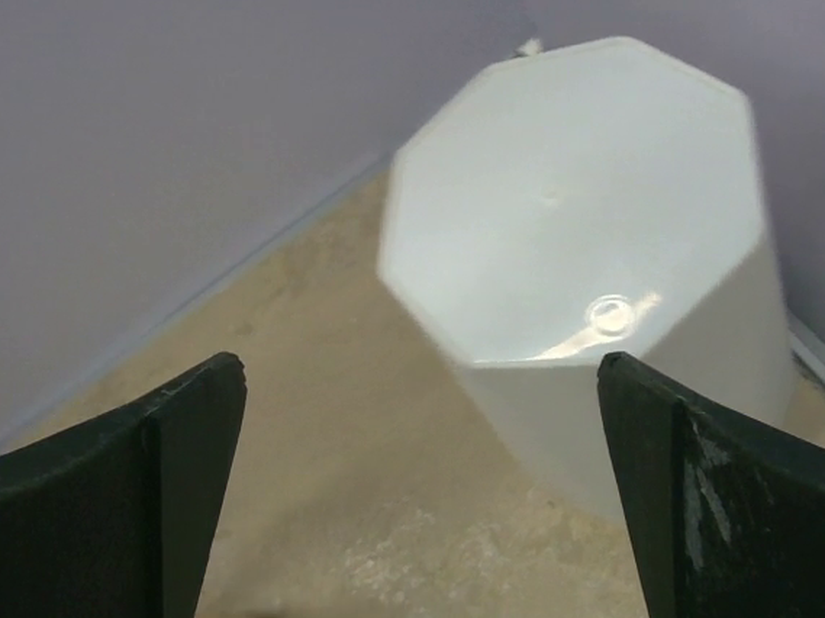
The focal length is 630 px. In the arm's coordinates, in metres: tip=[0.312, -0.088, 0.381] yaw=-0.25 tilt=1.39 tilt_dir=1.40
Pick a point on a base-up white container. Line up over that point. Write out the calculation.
Base-up white container: at (576, 234)
Going straight down, the gripper lands at: (641, 538)
Gap right in the image ≈ 0.027 m (measured parallel to the ground, though from here the point appears left of the landing spot)
Gap up in the image ≈ 0.080 m
Image right, in the arm's axes = (cos(yaw), sin(yaw)) = (cos(-0.25), sin(-0.25)) = (0.969, -0.247)
Image up, in the arm's axes = (-sin(yaw), cos(yaw)) = (0.247, 0.969)
Move = gap right * image right + gap up * image up = 0.027 * (0.969, -0.247) + 0.080 * (0.247, 0.969) = (0.046, 0.071) m
Target = tip + move = (0.312, -0.088) + (0.046, 0.071) = (0.358, -0.017) m
Distance to move = sqrt(0.046^2 + 0.071^2) = 0.085 m
Already lined up (within 0.02 m)? 0.085 >= 0.02, so no
